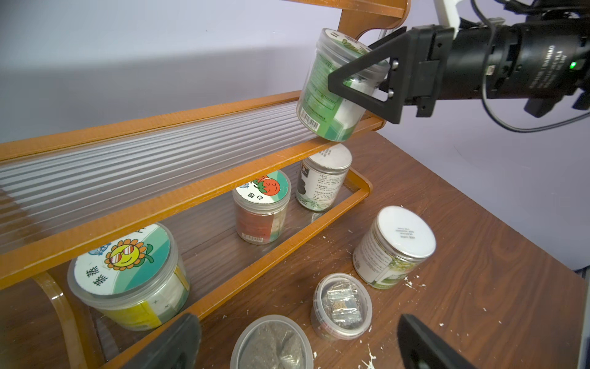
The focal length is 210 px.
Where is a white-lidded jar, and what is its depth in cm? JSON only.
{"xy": [324, 168], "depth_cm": 32.9}
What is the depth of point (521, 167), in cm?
49.6
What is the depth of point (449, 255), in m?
0.408
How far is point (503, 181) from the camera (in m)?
0.528
